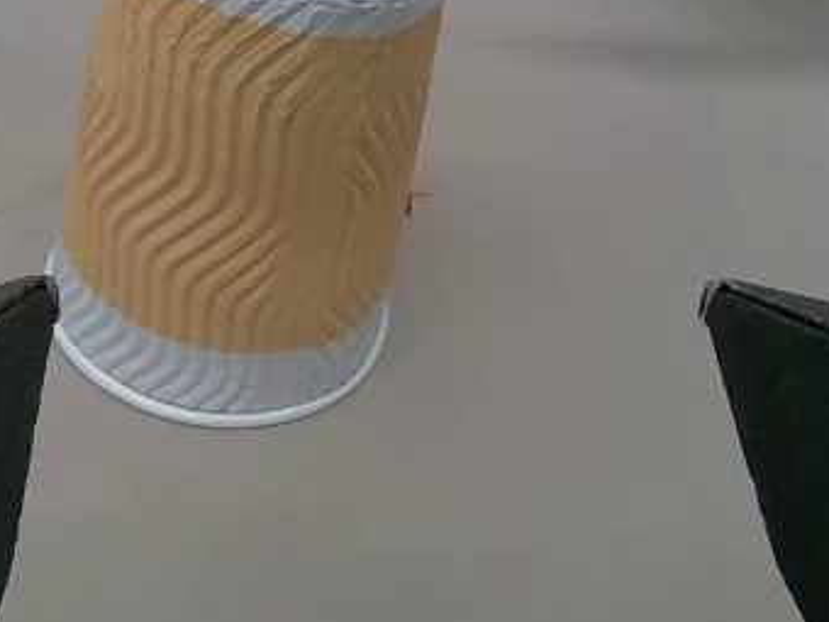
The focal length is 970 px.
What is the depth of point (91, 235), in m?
0.174
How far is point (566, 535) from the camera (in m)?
0.175
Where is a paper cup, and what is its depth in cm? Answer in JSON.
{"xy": [266, 28], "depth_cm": 14.4}
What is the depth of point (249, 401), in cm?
18.2
